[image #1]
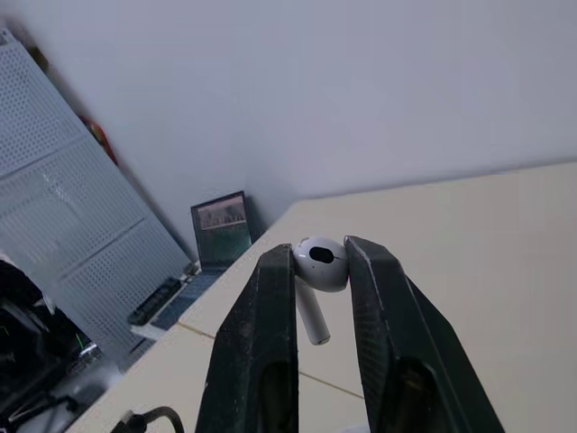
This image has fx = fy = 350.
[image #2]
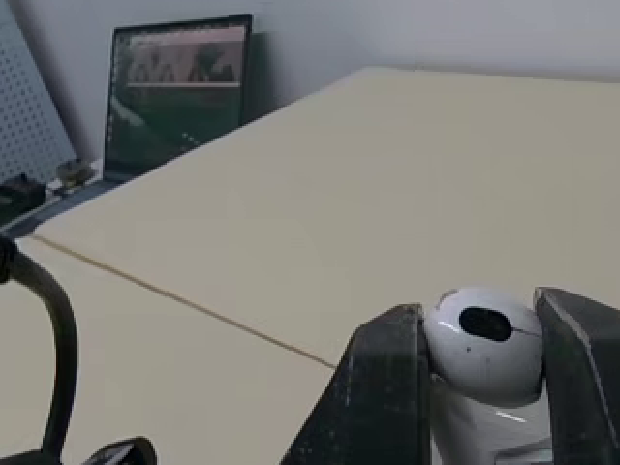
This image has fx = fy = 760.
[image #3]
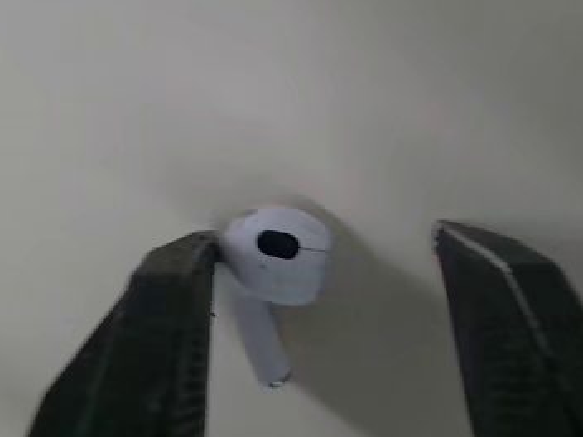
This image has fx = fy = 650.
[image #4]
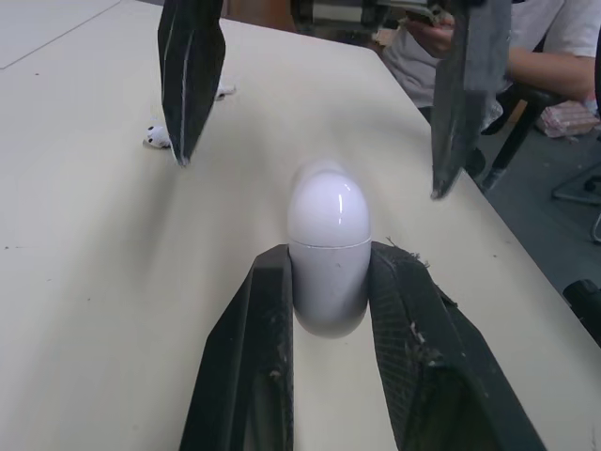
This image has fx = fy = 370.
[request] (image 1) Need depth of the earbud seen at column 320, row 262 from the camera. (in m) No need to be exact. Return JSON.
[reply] {"estimate_m": 0.10}
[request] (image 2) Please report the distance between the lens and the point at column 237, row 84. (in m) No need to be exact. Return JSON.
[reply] {"estimate_m": 0.98}
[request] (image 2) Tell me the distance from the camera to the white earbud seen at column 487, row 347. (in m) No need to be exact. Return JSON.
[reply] {"estimate_m": 0.09}
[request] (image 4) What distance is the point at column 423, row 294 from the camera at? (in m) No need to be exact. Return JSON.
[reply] {"estimate_m": 0.07}
